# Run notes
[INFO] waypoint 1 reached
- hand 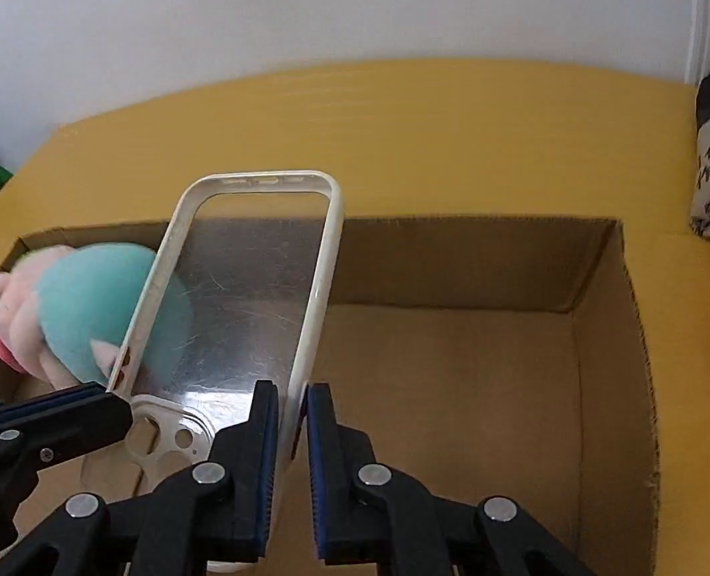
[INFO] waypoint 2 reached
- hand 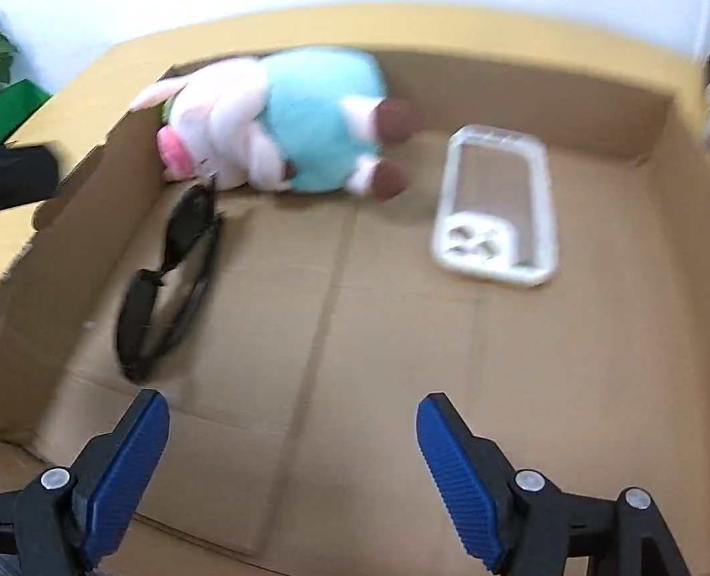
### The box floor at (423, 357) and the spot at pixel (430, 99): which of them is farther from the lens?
the spot at pixel (430, 99)

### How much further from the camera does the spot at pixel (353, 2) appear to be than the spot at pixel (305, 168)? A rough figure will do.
around 37 cm

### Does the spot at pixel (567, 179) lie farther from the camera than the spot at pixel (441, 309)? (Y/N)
Y

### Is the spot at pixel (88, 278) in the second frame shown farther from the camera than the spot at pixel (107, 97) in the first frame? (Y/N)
N

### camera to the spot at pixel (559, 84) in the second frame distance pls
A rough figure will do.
around 28 cm

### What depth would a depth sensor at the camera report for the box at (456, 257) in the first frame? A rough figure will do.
around 23 cm

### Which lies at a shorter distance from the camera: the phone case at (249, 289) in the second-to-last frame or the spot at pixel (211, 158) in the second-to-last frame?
the phone case at (249, 289) in the second-to-last frame

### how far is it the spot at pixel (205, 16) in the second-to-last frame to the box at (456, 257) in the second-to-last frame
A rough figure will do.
around 61 cm

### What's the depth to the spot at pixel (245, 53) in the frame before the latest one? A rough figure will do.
around 60 cm

